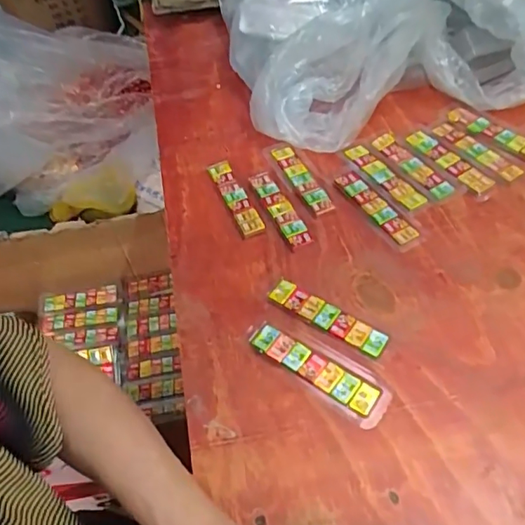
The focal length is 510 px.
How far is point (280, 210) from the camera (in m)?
0.557
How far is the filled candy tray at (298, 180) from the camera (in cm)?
58.8
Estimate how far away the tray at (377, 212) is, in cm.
55.5
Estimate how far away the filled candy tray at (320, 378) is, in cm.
44.6
